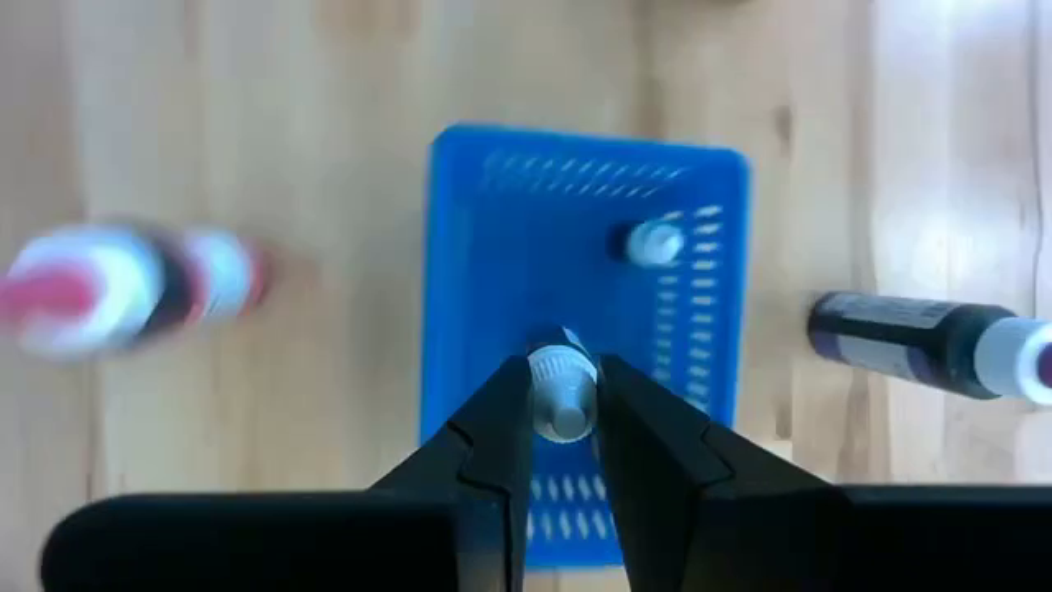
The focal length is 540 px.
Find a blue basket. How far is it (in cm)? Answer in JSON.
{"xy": [535, 189], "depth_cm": 22.5}
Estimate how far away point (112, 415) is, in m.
0.219
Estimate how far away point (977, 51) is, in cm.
26.9
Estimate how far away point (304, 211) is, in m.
0.226
